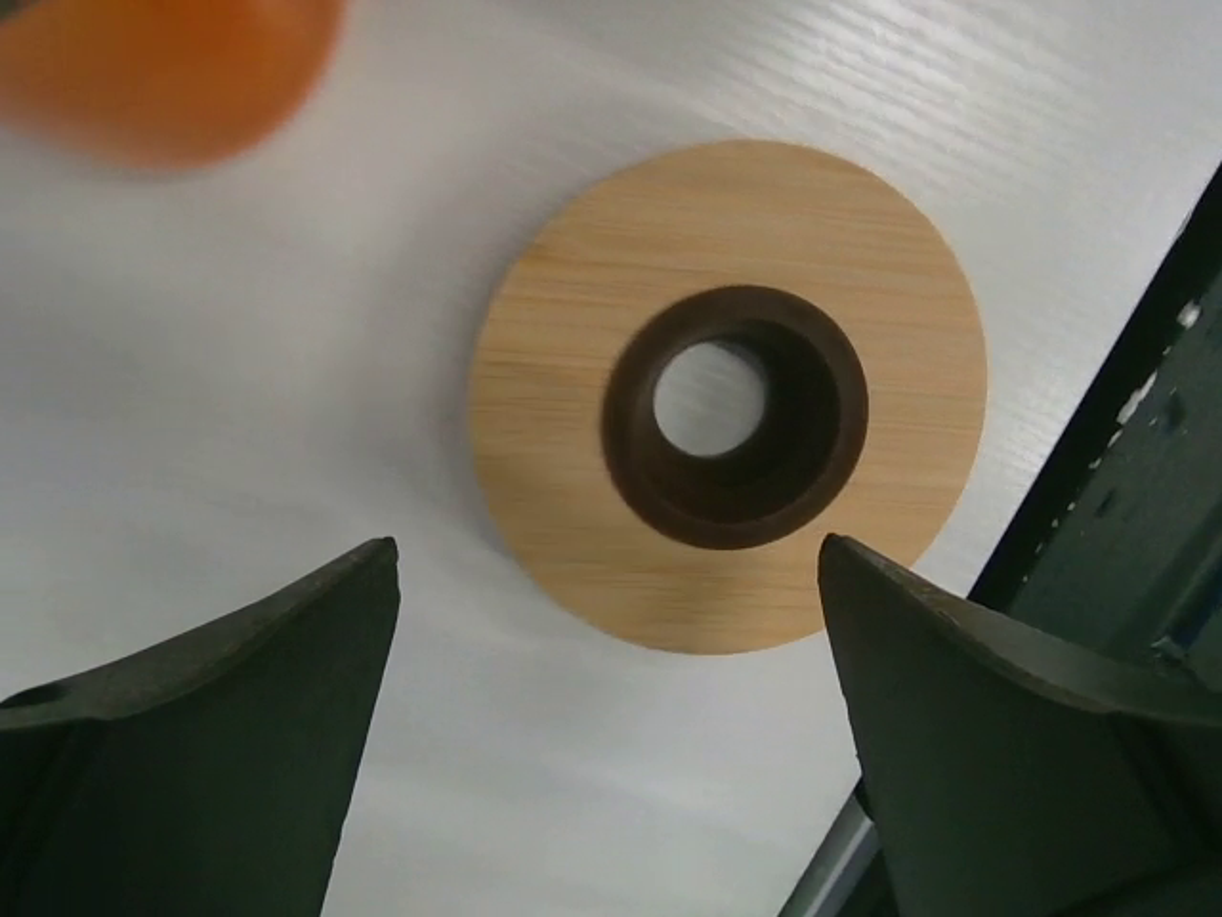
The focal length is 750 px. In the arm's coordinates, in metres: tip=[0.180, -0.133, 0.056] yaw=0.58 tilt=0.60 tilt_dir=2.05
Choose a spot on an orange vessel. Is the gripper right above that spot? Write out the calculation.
Orange vessel: pixel (163, 67)
Spot straight below the gripper: (602, 512)
Gap right in the picture ≈ -0.089 m
Gap up in the picture ≈ 0.096 m
Picture right, in the arm's axes = (cos(yaw), sin(yaw)) = (cos(0.58), sin(0.58)) = (0.836, 0.548)
Picture up, in the arm's axes = (-sin(yaw), cos(yaw)) = (-0.548, 0.836)
Move = gap right * picture right + gap up * picture up = -0.089 * (0.836, 0.548) + 0.096 * (-0.548, 0.836) = (-0.127, 0.031) m
New position = tip + move = (0.180, -0.133) + (-0.127, 0.031) = (0.053, -0.102) m
Length of the move = sqrt((-0.127)^2 + 0.031^2) = 0.131 m
Lined up (within 0.02 m)? 0.131 >= 0.02, so no
